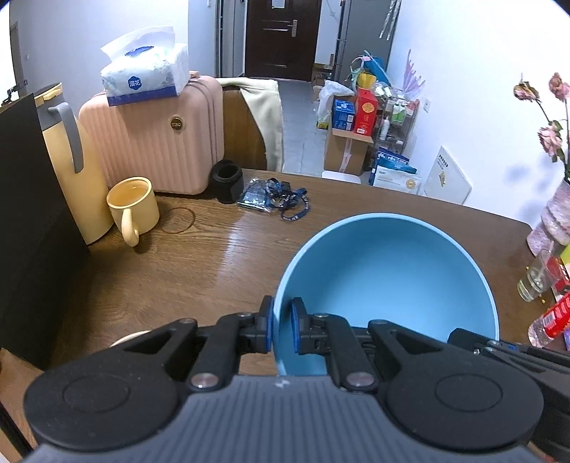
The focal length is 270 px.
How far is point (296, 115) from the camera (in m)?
2.98
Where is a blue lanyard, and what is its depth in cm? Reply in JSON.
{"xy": [280, 193], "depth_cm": 55.7}
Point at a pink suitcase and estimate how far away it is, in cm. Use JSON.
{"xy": [169, 142], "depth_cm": 44.6}
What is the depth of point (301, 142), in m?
2.48
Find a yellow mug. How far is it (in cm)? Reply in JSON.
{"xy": [137, 220], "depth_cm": 44.4}
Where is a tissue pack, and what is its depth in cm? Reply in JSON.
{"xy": [149, 66], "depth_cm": 31.8}
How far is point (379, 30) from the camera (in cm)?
205.2
